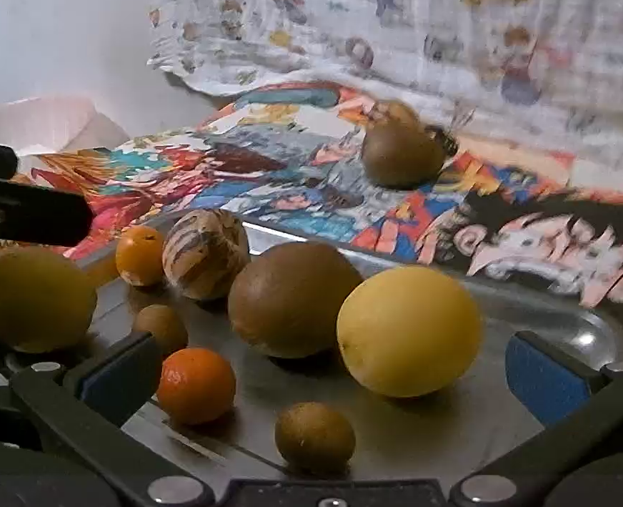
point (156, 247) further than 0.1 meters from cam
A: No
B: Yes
B: Yes
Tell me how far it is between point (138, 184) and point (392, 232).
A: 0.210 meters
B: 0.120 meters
A: 0.210 meters
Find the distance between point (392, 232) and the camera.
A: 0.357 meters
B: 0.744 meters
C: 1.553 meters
A: 0.357 meters
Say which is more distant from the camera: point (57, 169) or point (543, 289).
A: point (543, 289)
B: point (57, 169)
B: point (57, 169)
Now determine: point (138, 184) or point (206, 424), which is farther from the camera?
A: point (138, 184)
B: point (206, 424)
A: point (138, 184)
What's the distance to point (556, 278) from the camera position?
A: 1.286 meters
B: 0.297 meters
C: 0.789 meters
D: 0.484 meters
B: 0.297 meters
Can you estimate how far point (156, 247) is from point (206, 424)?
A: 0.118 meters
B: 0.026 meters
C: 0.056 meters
A: 0.118 meters
